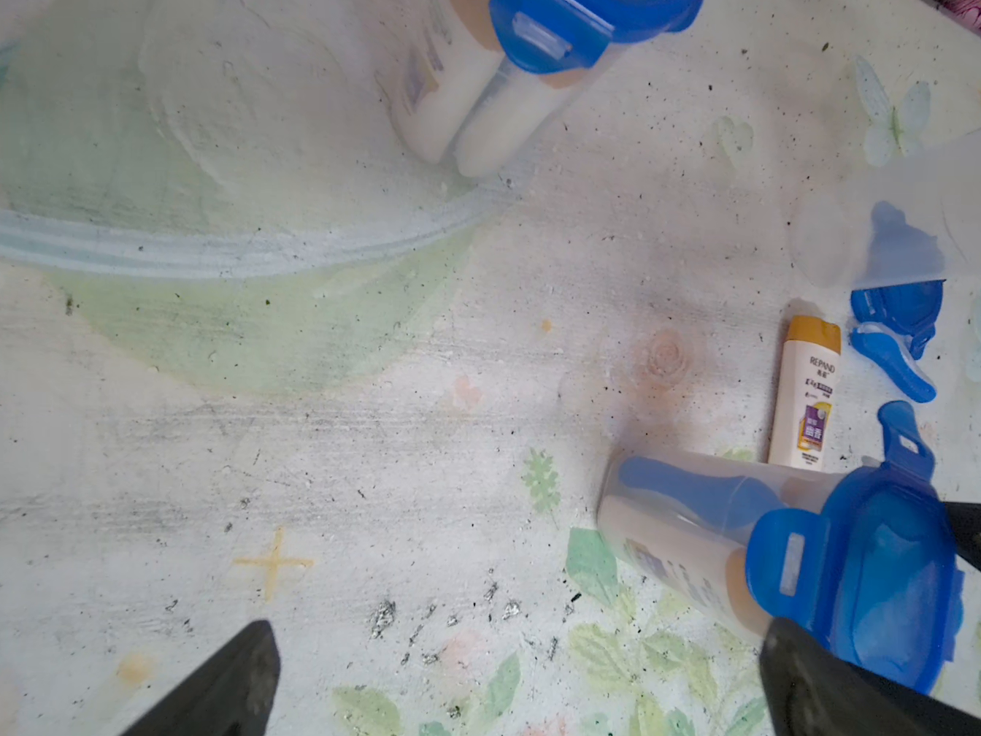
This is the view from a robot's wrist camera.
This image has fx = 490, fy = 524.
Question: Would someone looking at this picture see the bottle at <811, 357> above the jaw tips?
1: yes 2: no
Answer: 1

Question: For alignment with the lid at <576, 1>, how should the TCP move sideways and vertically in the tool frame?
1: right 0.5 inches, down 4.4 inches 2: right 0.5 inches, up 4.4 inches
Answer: 2

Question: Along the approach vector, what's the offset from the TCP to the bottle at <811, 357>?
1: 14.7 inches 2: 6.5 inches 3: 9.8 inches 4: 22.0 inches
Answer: 3

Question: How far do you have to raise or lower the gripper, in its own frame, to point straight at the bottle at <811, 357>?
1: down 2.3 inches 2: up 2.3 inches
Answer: 1

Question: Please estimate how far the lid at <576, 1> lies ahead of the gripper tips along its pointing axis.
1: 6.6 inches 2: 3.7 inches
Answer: 2

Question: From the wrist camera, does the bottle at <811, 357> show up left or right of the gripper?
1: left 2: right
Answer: 2

